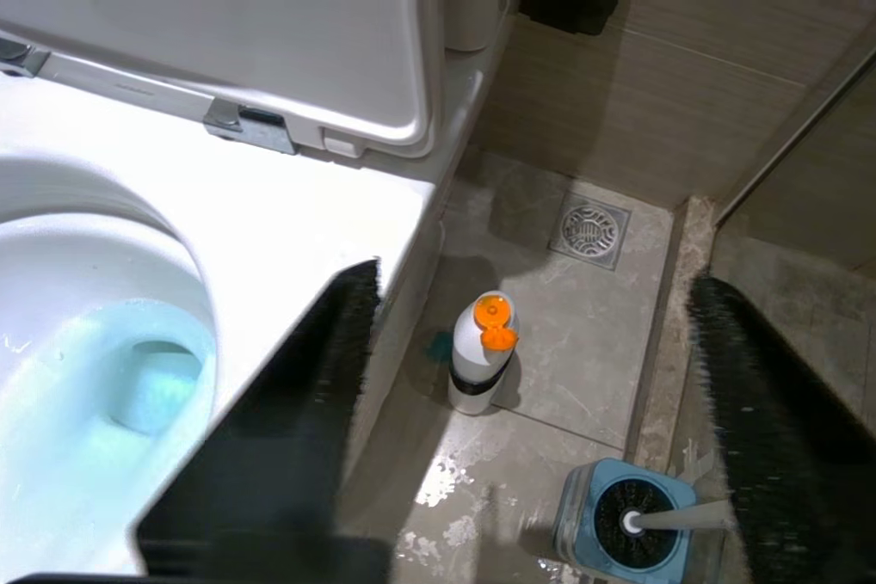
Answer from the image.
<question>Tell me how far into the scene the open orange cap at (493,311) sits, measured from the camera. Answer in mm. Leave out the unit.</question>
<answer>474</answer>
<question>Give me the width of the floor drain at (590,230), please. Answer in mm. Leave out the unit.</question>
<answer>100</answer>
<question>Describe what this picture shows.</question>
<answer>A robot gripper's view looks down on a bathroom with an open white toilet holding bluish water, a white bottle with an orange cap, a floor drain and a blue brush holder on the tiled floor.</answer>
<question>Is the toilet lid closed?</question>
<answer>No, it is raised.</answer>
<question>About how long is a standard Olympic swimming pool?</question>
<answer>An Olympic swimming pool is 50 metres long.</answer>
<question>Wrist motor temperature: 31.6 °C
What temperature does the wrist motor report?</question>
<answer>The wrist motor reports 31.6 °C.</answer>
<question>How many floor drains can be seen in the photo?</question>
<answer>There is one floor drain.</answer>
